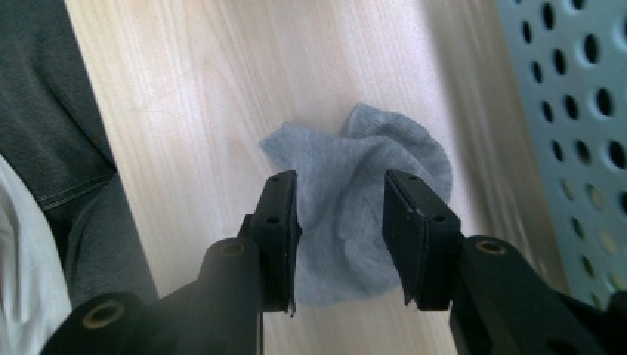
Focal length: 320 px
(1) Depth estimate for the spot at (x=292, y=85), please.
Solution: roughly 6.2 inches
(2) For this image, determine the depth of the crumpled grey sock.
Solution: roughly 5.2 inches
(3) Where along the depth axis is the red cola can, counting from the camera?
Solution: no red cola can visible
(4) How far away from the viewer does the spot at (x=444, y=266) sit?
Solution: roughly 3.0 inches
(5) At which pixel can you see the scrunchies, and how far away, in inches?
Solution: not in this picture
(6) At which pixel can you see the basket wall, and how far away, in inches?
Solution: (x=584, y=110), 3.8 inches
